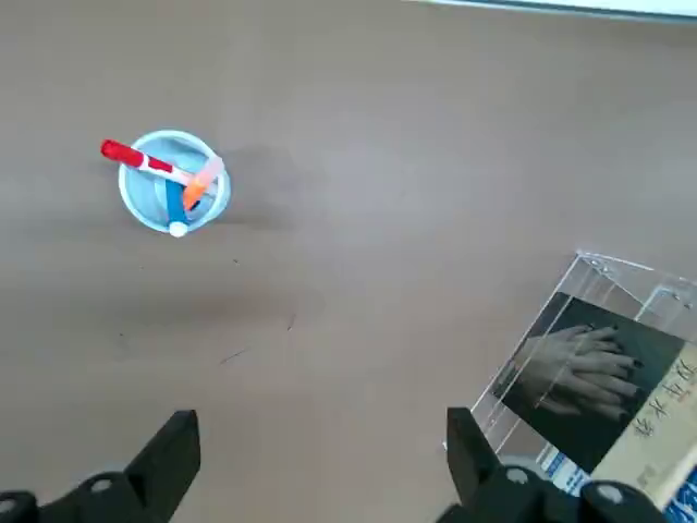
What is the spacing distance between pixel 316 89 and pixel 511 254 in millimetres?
313

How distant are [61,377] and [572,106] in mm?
691

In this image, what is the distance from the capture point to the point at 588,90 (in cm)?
52.4

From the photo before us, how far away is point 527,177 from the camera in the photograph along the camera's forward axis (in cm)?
52.8

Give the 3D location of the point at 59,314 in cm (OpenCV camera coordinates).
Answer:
(-32.5, 5.7, 46.7)

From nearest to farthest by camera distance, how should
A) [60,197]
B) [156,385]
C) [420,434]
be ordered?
[60,197] → [156,385] → [420,434]

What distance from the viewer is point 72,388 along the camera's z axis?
47.9cm

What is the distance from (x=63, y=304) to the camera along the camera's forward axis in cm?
46.7

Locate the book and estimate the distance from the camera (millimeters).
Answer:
(589, 373), 465 millimeters

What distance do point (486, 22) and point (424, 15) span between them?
3.00 inches

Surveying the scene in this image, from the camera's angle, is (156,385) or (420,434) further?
(420,434)

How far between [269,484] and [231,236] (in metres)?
0.316

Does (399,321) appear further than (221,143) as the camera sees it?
Yes

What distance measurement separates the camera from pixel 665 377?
0.405m

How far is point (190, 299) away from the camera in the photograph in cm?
48.6

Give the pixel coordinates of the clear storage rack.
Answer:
(597, 265)

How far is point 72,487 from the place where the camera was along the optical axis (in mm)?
493

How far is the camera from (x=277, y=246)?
49.3 cm

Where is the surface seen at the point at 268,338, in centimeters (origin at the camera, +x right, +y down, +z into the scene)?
(-9.8, 9.0, 50.6)
